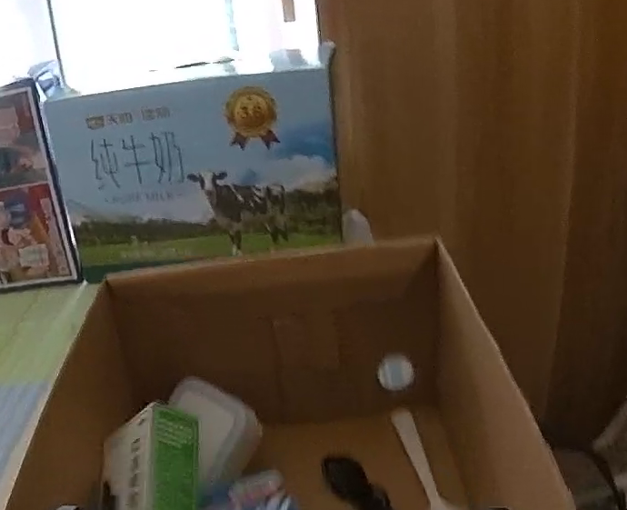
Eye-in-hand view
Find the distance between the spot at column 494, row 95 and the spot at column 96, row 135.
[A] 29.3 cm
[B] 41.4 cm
[B]
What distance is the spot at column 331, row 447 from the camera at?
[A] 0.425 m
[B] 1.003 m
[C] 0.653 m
[A]
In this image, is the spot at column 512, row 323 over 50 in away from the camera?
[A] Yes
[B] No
[B]
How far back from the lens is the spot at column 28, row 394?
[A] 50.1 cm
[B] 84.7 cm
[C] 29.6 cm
[A]
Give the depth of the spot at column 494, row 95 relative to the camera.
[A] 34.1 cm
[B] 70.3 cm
[B]
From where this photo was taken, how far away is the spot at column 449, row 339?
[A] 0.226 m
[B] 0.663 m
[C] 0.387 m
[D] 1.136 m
[C]
